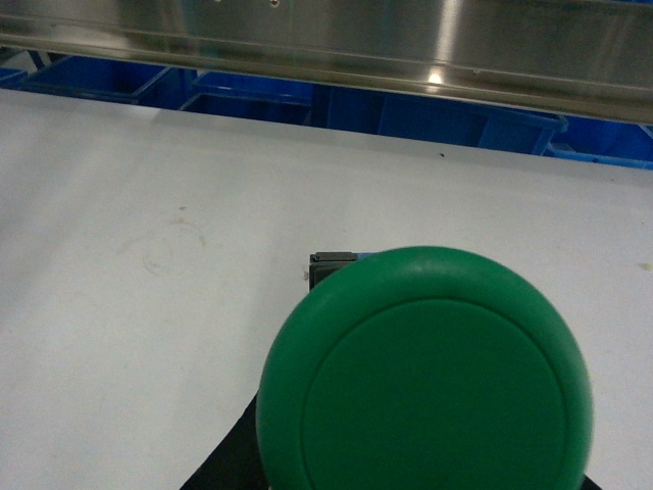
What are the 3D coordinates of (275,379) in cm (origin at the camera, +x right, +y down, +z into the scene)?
(-1.0, 2.1, 6.9)

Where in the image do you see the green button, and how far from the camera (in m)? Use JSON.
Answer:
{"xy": [423, 374], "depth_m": 0.068}

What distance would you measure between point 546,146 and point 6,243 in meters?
0.851

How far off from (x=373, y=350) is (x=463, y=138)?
0.796m

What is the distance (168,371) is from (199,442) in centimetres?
6.1

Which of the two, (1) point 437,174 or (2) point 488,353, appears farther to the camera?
(1) point 437,174

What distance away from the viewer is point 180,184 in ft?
1.463

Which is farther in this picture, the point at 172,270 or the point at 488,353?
the point at 172,270

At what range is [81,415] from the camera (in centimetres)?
28.5

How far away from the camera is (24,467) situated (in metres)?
0.264

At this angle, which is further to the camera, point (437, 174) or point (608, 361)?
point (437, 174)

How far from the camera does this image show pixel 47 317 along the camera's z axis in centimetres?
33.3

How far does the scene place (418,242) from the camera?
0.407 meters

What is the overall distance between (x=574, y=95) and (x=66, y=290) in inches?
20.68

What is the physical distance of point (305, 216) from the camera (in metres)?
0.421

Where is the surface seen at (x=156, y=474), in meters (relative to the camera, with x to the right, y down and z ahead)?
(-0.117, 0.143, 0.264)

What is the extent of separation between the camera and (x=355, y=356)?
0.067 meters

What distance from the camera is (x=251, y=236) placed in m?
0.401
